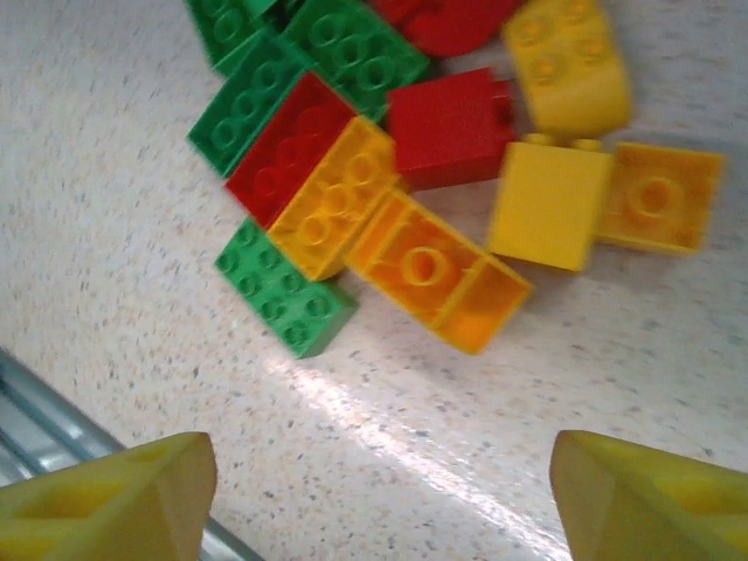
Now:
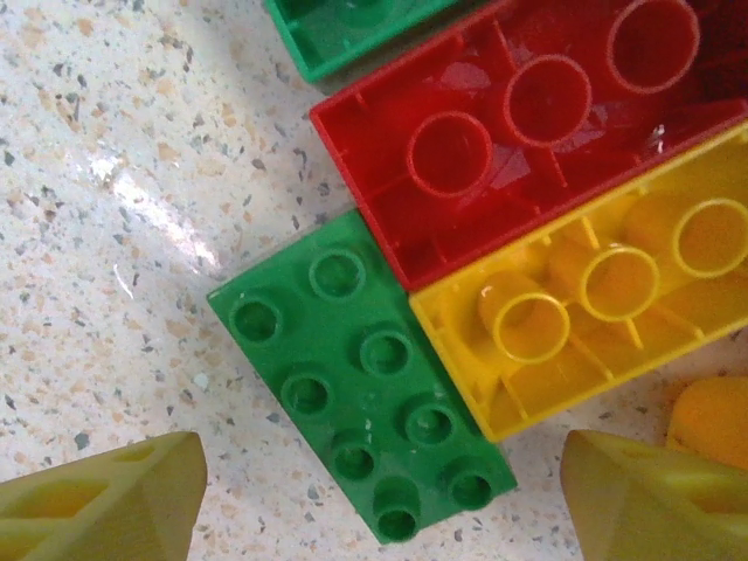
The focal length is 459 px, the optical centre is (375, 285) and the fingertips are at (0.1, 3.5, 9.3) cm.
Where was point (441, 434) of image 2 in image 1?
[298, 287]
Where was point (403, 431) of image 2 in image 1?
[287, 292]
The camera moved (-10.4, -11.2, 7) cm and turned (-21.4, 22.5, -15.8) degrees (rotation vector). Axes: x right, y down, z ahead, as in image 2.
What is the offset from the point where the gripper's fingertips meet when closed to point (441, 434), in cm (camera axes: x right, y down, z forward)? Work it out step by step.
Same point in image 1: (298, 287)
Lens distortion: small
Without the rotation = (298, 287) rotated by (21.4, -22.5, 15.8) degrees = (102, 34)
Shift in y = 34 − 434 = -400 px
Pixels from centre = 34 − 285 = -251 px
Depth = (focal length × move down − pixels from centre × move ahead) ÷ shift = (459 × (-11.2) − (-251) × 7) ÷ (-400) = (-5140.8 − (-1757)) ÷ (-400) = -3383.8 ÷ (-400) = 8.5 cm
Right of the camera = (x − centre x) × depth ÷ focal length = (441 − 375) × 8.5 ÷ 459 = 1.2 cm
Down from the camera = (y − centre y) × depth ÷ focal length = (434 − 285) × 8.5 ÷ 459 = 2.8 cm
Offset = (right, down, depth) − fingertips = (1.2, 2.8, 8.5) − (0.1, 3.5, 9.3) = (1.1, -0.7, -0.8) cm
Between the fingers? yes
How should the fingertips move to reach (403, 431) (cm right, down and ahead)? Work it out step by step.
Same point in image 1: (287, 292)
Lens distortion: small
Without the rotation = (287, 292) rotated by (21.4, -22.5, 15.8) degrees = (85, 35)
Shift in y = 35 − 431 = -396 px
Pixels from centre = 35 − 285 = -250 px
Depth = (focal length × move down − pixels from centre × move ahead) ÷ shift = (459 × (-11.2) − (-250) × 7) ÷ (-396) = (-5140.8 − (-1750)) ÷ (-396) = -3390.8 ÷ (-396) = 8.6 cm
Right of the camera = (x − centre x) × depth ÷ focal length = (403 − 375) × 8.6 ÷ 459 = 0.5 cm
Down from the camera = (y − centre y) × depth ÷ focal length = (431 − 285) × 8.6 ÷ 459 = 2.7 cm
Offset = (right, down, depth) − fingertips = (0.5, 2.7, 8.6) − (0.1, 3.5, 9.3) = (0.4, -0.8, -0.7) cm
Between the fingers? yes
